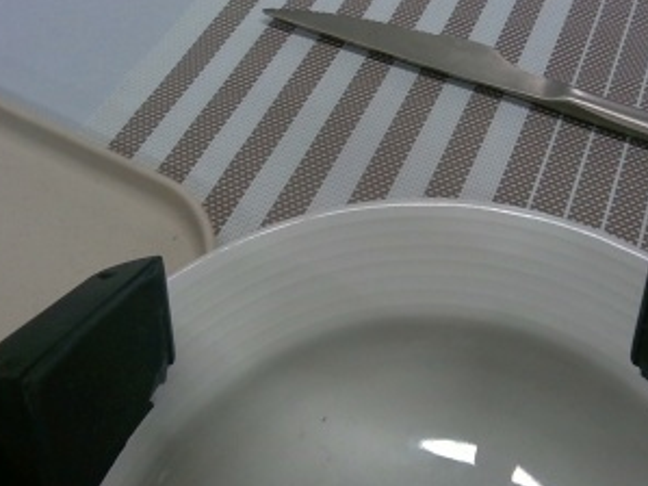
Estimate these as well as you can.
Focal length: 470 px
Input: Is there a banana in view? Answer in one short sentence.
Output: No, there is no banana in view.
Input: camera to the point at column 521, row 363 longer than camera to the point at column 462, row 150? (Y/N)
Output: N.
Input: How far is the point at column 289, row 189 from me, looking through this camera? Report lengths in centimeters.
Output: About 16.5 centimetres.
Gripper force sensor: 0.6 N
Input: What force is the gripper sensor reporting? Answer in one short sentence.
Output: The gripper force sensor reports 0.6 N.
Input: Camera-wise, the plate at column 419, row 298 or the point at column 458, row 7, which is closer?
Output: The plate at column 419, row 298.
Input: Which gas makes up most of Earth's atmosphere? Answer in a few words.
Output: Nitrogen gas
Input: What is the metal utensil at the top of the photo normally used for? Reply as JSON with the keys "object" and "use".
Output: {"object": "knife", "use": "cutting food"}
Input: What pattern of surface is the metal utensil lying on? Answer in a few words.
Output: A striped woven placemat
